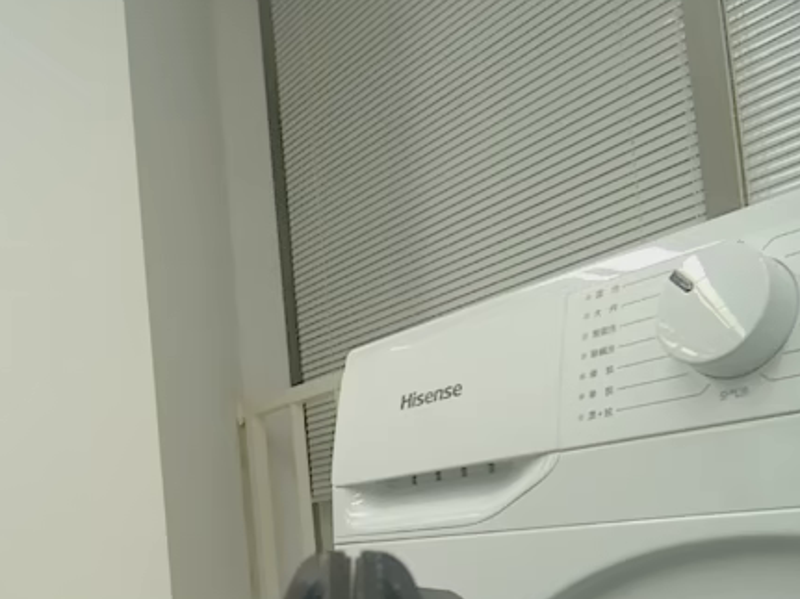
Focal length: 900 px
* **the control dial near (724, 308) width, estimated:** 1.8 in
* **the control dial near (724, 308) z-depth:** 14.8 in
